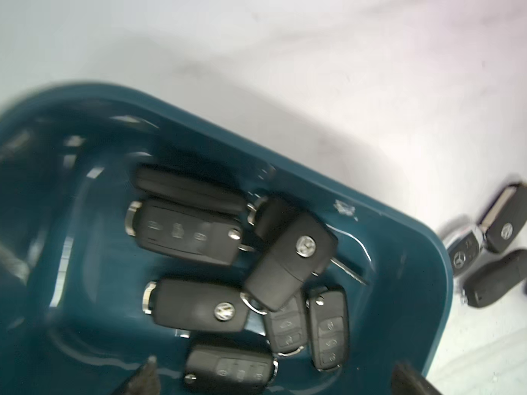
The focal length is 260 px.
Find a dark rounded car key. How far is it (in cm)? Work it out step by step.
Position in the image: (228, 370)
Edge pixels: (186, 363), (273, 379)
Size in pixels = sqrt((273 - 186)^2 + (379 - 363)^2) = 88 px
Actual size: about 6.3 cm
Depth = focal length * actual size / size in pixels = 260 * 6.3 / 88 = 18.6 cm
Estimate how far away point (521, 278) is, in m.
0.243
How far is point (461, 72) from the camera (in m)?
0.209
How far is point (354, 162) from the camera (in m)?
0.197
